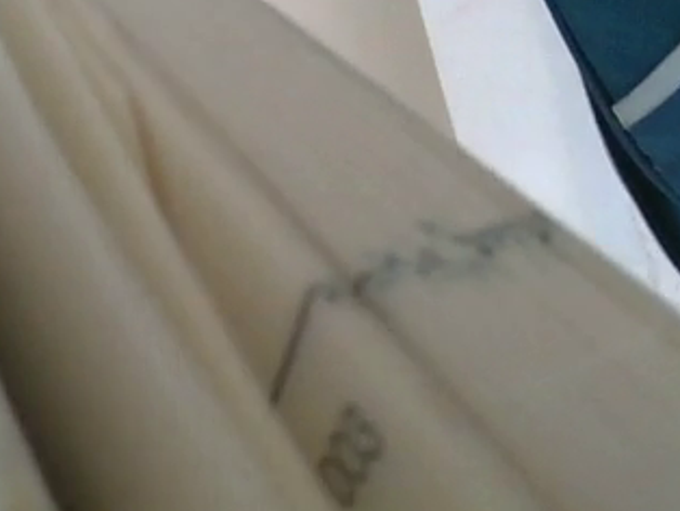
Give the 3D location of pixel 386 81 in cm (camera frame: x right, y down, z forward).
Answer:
(3.4, -13.6, 68.4)

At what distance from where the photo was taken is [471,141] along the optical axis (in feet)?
1.991

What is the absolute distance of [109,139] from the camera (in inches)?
2.82

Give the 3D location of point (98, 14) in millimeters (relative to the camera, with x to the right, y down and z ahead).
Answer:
(-23, -23, 79)

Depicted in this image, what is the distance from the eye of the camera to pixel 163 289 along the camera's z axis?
6.7 centimetres

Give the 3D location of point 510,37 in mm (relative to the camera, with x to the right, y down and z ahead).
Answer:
(94, -123, 506)

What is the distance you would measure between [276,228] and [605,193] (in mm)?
429

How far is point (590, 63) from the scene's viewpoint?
0.339 m

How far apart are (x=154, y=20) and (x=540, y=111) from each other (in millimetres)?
447

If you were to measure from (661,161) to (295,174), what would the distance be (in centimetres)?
27.7

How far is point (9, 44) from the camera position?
8.1 centimetres

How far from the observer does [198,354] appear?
6.5cm

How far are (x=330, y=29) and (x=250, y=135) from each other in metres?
0.617

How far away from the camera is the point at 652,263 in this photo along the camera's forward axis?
0.451 metres

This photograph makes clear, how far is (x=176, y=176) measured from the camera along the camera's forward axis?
70mm

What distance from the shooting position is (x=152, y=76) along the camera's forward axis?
74 mm
